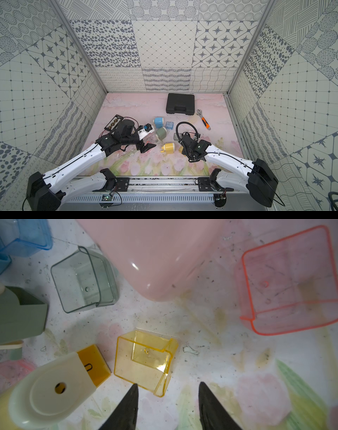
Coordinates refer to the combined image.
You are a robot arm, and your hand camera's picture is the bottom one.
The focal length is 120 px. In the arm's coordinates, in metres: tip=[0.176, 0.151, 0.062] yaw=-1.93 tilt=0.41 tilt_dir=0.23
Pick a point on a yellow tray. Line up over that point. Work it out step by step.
Yellow tray: pixel (144, 363)
Spot straight below the gripper: (177, 362)
Gap right in the image ≈ -0.043 m
Gap up in the image ≈ -0.005 m
Image right, in the arm's axes = (cos(yaw), sin(yaw)) = (cos(-1.93), sin(-1.93)) = (-0.352, -0.936)
Image up, in the arm's axes = (-sin(yaw), cos(yaw)) = (0.936, -0.352)
Move = gap right · image right + gap up · image up = -0.043 · (-0.352, -0.936) + (-0.005) · (0.936, -0.352) = (0.010, 0.042) m
Goal = tip + move = (0.176, 0.151) + (0.010, 0.042) = (0.186, 0.193) m
Distance to move = √(0.010² + 0.042²) = 0.043 m
Already lined up (within 0.02 m)? 0.043 ≥ 0.02, so no
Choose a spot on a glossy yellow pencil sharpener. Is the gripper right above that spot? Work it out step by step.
Glossy yellow pencil sharpener: pixel (51, 391)
Spot straight below the gripper: (177, 362)
Gap right in the image ≈ -0.093 m
Gap up in the image ≈ -0.003 m
Image right, in the arm's axes = (cos(yaw), sin(yaw)) = (cos(-1.93), sin(-1.93)) = (-0.352, -0.936)
Image up, in the arm's axes = (-sin(yaw), cos(yaw)) = (0.936, -0.352)
Move = gap right · image right + gap up · image up = -0.093 · (-0.352, -0.936) + (-0.003) · (0.936, -0.352) = (0.030, 0.088) m
Goal = tip + move = (0.176, 0.151) + (0.030, 0.088) = (0.206, 0.239) m
Distance to move = √(0.030² + 0.088²) = 0.093 m
Lined up (within 0.02 m)? 0.093 ≥ 0.02, so no
